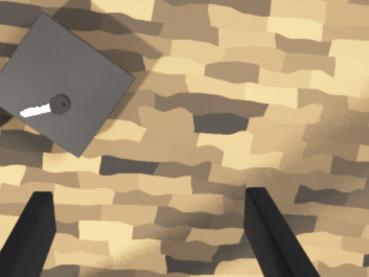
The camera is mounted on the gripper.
[request] Can you tell how far the surface at (131, 71) is from the camera (cm)? Roughly is fine. Format: JSON
[reply] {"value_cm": 46}
[request] How far does the box at (64, 74) lie from the point of view of this shot (cm)? Roughly is fine. Format: JSON
[reply] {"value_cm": 38}
[request] Along the camera's viewing axis, how much farther is the surface at (121, 19) than the key at (52, 107) (cm)? Roughly is fine. Format: JSON
[reply] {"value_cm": 6}
[request] What's the length of the vector from the surface at (84, 241) to the key at (52, 107) (cm)? Roughly is fine. Format: JSON
[reply] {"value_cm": 19}
